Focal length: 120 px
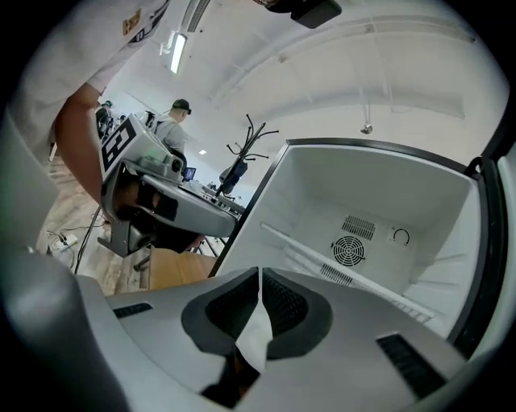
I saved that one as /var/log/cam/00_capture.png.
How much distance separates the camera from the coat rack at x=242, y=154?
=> approximately 919 millimeters
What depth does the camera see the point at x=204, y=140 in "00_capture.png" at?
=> approximately 4590 millimeters
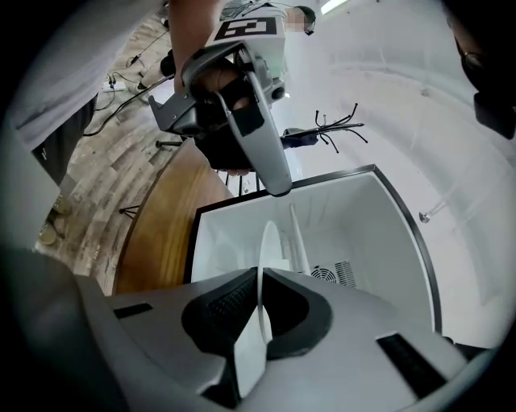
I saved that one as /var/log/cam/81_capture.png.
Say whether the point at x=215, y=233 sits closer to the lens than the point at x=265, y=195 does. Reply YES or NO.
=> NO
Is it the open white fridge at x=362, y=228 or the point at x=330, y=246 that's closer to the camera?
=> the open white fridge at x=362, y=228
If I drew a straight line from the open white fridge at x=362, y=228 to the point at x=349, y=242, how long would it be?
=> approximately 80 millimeters
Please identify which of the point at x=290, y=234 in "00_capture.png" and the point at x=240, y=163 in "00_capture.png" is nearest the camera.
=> the point at x=290, y=234 in "00_capture.png"
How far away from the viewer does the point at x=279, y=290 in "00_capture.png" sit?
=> approximately 77 millimeters
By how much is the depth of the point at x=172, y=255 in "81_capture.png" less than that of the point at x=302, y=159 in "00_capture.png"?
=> 79 millimeters
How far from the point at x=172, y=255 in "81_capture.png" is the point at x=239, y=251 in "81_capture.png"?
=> approximately 228 millimeters
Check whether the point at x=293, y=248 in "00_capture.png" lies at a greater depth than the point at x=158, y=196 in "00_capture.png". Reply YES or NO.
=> YES
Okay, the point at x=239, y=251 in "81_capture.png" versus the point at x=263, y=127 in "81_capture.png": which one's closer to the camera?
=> the point at x=263, y=127 in "81_capture.png"
